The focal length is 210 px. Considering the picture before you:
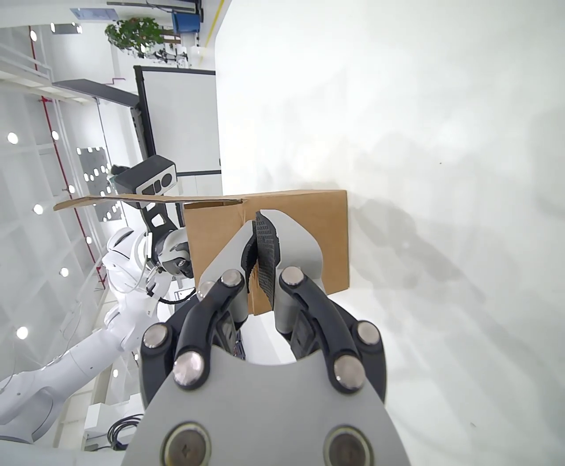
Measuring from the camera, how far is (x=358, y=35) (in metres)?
0.124

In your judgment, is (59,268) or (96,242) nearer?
(59,268)

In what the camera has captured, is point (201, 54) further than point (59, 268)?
No

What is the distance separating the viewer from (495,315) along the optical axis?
80mm

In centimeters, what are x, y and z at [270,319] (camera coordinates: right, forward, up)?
(-0.3, 38.8, -16.9)

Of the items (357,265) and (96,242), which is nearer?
(357,265)

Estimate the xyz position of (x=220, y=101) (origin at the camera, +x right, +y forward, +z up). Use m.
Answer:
(-0.127, 0.515, 0.312)

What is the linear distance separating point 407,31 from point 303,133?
114mm

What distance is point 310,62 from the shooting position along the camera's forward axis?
0.175 meters

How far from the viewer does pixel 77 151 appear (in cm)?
543.0

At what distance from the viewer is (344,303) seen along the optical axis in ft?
0.588

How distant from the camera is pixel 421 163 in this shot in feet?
0.338

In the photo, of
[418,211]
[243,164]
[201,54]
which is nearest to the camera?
[418,211]

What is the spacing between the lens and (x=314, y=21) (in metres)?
0.160

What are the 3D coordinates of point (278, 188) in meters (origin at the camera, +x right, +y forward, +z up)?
(0.008, 0.281, 0.051)

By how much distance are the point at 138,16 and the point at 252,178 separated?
548.3 centimetres

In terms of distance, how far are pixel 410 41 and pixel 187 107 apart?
0.834m

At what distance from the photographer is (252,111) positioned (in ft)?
1.073

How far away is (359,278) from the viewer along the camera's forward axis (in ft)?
0.521

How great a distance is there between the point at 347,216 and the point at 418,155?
6.7 centimetres

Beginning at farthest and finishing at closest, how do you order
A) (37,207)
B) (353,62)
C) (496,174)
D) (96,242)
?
(96,242) → (37,207) → (353,62) → (496,174)

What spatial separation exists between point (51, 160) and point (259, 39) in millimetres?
7555

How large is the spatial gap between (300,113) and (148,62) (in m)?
7.030
